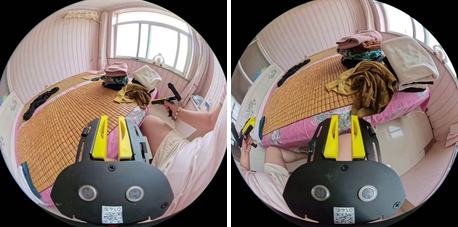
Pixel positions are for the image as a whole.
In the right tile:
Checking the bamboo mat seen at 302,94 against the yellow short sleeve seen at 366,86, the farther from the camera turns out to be the bamboo mat.
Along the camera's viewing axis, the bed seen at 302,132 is 30 centimeters out.
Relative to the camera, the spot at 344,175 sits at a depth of 4 centimeters.
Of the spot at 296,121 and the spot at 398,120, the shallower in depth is the spot at 296,121.
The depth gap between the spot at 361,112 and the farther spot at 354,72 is 7 centimeters.
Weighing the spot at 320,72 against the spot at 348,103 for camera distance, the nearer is the spot at 348,103.
